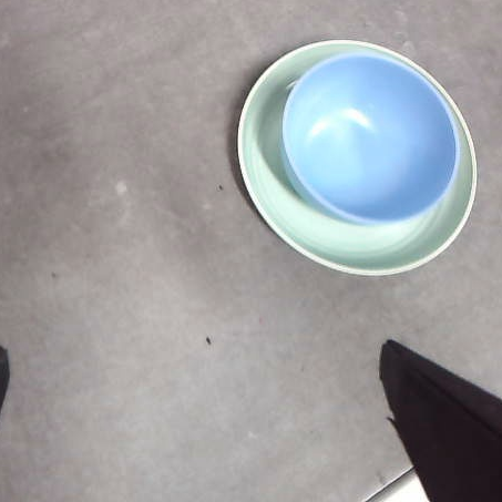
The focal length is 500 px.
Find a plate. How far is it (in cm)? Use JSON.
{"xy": [366, 248], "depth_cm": 40.3}
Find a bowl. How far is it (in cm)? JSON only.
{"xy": [368, 136], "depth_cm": 42.6}
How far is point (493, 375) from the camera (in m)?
0.401
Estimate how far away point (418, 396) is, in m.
0.103
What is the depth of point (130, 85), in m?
0.417
